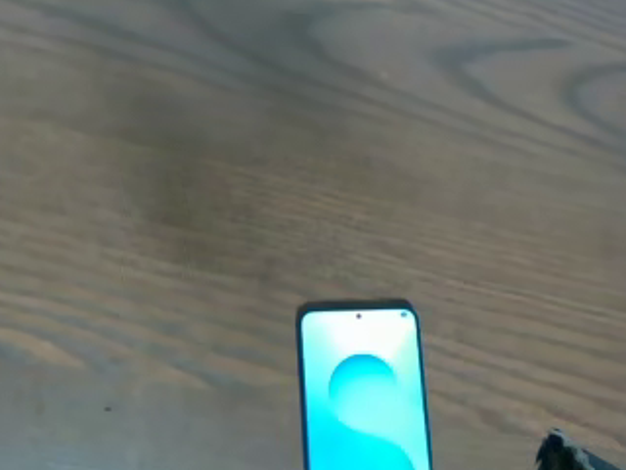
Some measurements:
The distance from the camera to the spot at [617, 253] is 45 cm.
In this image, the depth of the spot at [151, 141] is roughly 39 cm.
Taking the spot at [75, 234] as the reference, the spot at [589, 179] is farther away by 10 cm.
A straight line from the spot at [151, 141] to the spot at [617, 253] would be 32 cm long.
